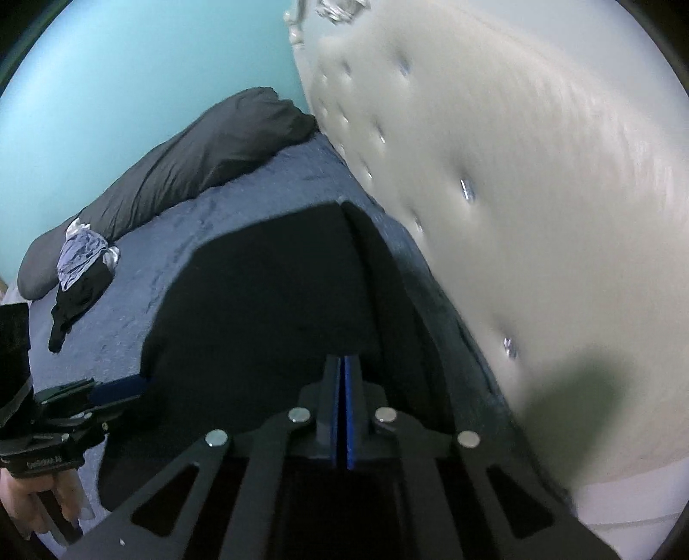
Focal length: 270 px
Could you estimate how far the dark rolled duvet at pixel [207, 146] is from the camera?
It's 67.5 centimetres away.
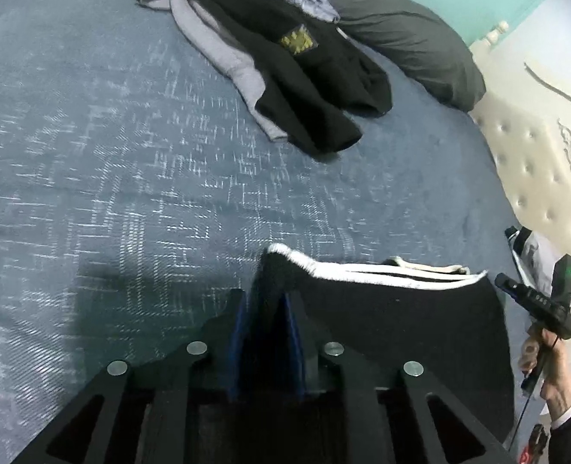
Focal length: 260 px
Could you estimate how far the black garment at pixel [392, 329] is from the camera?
It's 15.9 centimetres away.
